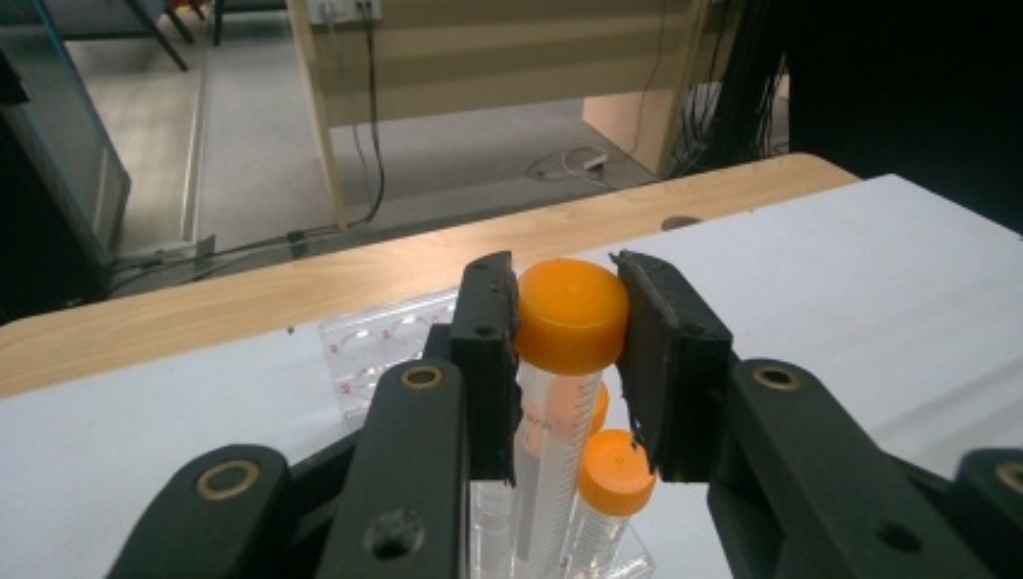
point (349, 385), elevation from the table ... 7 centimeters.
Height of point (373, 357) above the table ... 7 centimeters.
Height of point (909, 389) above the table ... 0 centimeters.
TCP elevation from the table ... 17 centimeters.
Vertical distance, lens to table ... 24 centimeters.
